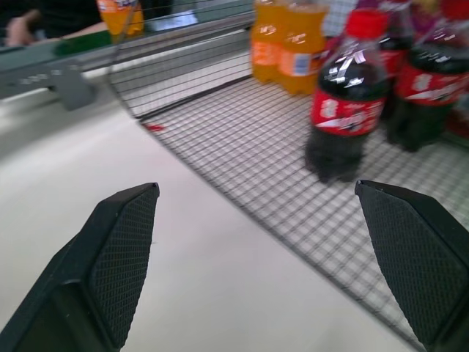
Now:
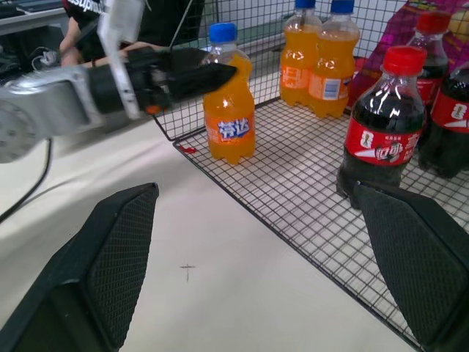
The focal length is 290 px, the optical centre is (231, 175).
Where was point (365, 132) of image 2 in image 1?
[328, 101]
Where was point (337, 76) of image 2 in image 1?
[306, 51]
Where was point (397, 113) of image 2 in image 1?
[360, 80]
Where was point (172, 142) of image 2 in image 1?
[138, 120]
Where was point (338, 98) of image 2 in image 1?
[308, 74]
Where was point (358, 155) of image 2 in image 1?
[322, 125]
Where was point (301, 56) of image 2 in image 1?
[271, 31]
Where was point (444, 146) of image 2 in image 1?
[409, 118]
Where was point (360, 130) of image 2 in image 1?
[324, 100]
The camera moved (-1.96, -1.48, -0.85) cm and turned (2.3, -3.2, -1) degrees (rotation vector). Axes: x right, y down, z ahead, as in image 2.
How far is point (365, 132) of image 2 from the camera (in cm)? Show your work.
Same point in image 1: (328, 101)
Lens distortion: small
With the camera's turn undone = (328, 101) rotated by (-2.3, 3.2, 1) degrees = (347, 114)
Parallax in x = 347 − 365 = -18 px
Pixels from centre = 347 − 231 = 116 px
Depth = (focal length × move right − pixels from centre × move ahead) ÷ parallax = (290 × (-1.96) − 116 × (-0.85)) ÷ (-18) = (-568.4 − (-98.6)) ÷ (-18) = -469.8 ÷ (-18) = 26.1 cm
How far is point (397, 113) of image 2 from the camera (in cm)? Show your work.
Same point in image 1: (360, 80)
Lens distortion: small
With the camera's turn undone = (360, 80) rotated by (-2.3, 3.2, 1) degrees = (380, 93)
Parallax in y = 93 − 113 = -20 px
Pixels from centre = 93 − 175 = -82 px
Depth = (focal length × move down − pixels from centre × move ahead) ÷ parallax = (290 × (-1.48) − (-82) × (-0.85)) ÷ (-20) = (-429.2 − 69.7) ÷ (-20) = -498.9 ÷ (-20) = 24.9 cm
